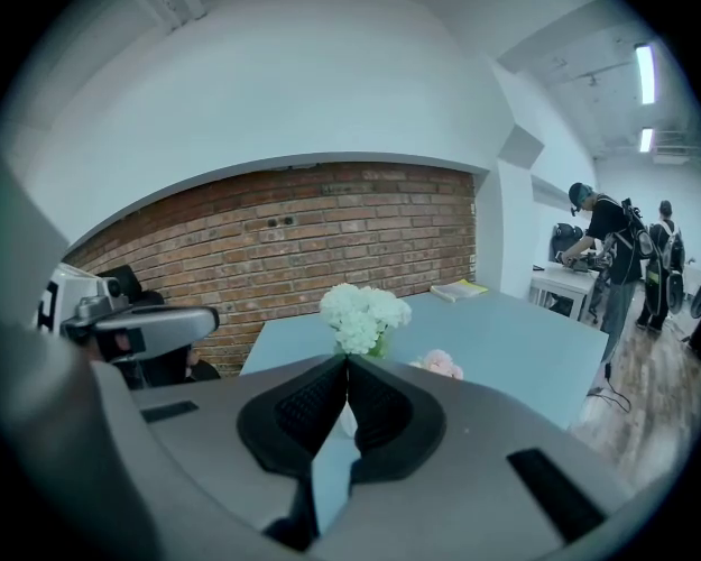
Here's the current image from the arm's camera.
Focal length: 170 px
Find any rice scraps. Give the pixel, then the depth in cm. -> This photo doesn't show any rice scraps.
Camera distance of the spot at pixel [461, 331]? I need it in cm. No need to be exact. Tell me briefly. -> The spot at pixel [461, 331] lies at roughly 52 centimetres from the camera.
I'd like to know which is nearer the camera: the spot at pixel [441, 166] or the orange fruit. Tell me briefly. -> I don't see the orange fruit anywhere in the frame.
